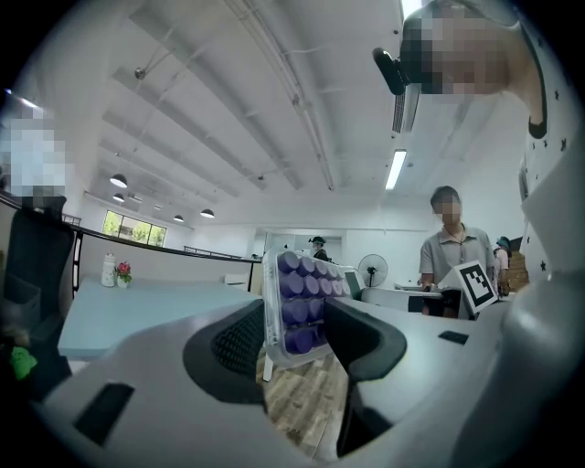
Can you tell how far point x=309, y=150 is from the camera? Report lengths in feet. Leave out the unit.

9.7

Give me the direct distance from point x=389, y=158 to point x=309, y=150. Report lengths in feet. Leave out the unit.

6.1

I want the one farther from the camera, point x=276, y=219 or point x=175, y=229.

point x=175, y=229

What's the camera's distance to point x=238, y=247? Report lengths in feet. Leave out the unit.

16.9

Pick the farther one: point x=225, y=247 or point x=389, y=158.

point x=225, y=247

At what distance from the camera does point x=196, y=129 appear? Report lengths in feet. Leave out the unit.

7.9

